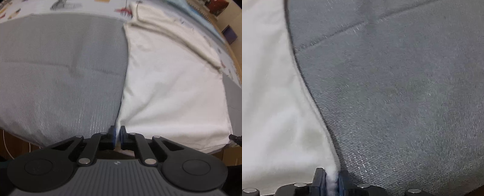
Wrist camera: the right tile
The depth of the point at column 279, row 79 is 21 cm.
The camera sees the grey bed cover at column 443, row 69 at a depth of 20 cm.
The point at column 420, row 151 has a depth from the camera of 17 cm.
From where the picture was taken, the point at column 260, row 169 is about 16 cm away.
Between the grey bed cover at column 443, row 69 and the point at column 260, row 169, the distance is 18 cm.
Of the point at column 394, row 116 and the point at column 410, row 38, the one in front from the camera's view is the point at column 394, row 116.
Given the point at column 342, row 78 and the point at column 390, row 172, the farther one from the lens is the point at column 342, row 78.
